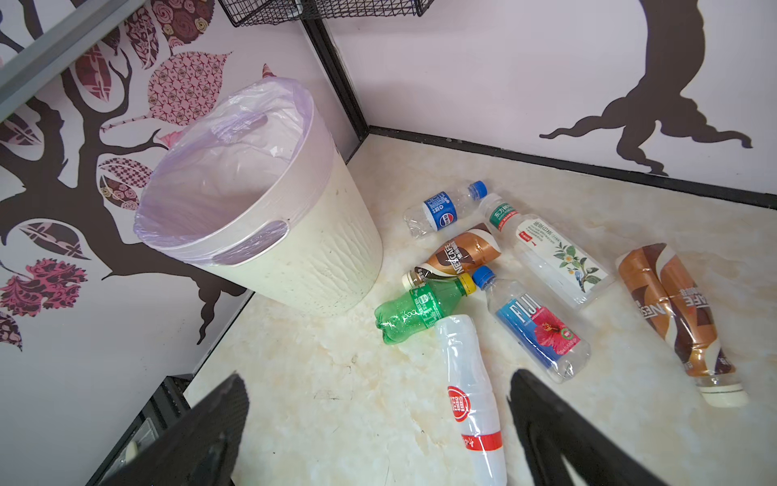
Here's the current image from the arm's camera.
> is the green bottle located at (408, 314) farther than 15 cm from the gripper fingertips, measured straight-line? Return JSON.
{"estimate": true}
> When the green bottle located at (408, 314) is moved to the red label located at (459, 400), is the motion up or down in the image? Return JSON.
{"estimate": "down"}
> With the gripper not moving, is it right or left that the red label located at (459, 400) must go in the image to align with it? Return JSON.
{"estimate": "left"}
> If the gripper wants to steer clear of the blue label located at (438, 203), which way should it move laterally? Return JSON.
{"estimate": "left"}
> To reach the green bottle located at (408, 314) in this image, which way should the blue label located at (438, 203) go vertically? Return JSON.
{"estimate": "down"}
